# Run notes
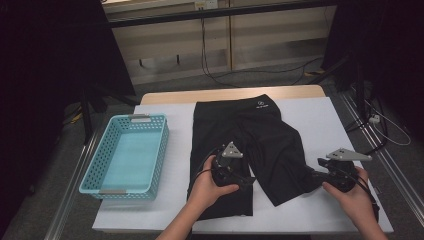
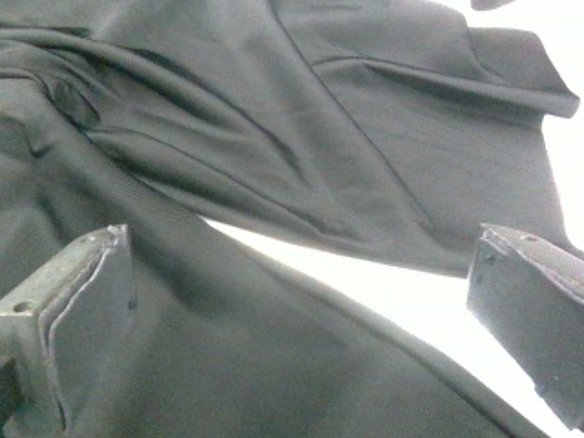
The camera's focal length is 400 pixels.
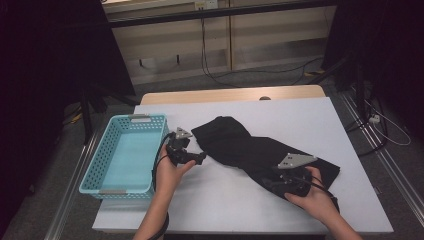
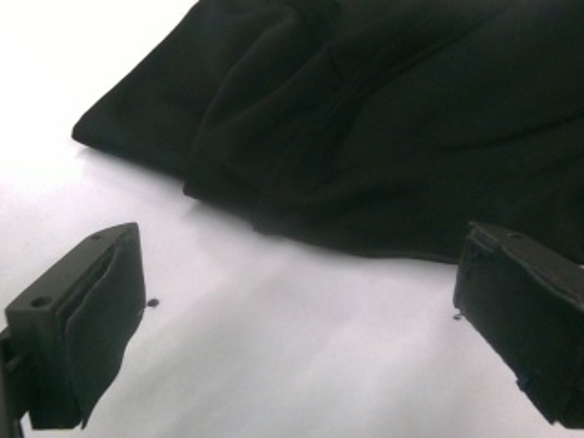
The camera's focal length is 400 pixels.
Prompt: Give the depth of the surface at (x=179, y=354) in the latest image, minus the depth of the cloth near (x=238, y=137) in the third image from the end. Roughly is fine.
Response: -5cm

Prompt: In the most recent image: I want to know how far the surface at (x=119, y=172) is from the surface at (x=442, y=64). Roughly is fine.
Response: 14cm

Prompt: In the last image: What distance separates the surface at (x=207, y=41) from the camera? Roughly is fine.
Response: 17cm

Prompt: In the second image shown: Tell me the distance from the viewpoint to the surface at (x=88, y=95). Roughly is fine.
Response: 17cm

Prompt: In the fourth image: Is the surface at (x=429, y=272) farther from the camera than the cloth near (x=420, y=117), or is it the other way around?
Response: the cloth near (x=420, y=117)

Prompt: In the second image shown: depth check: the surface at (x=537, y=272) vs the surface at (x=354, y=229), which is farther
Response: the surface at (x=354, y=229)

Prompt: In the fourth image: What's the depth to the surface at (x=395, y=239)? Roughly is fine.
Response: 14cm

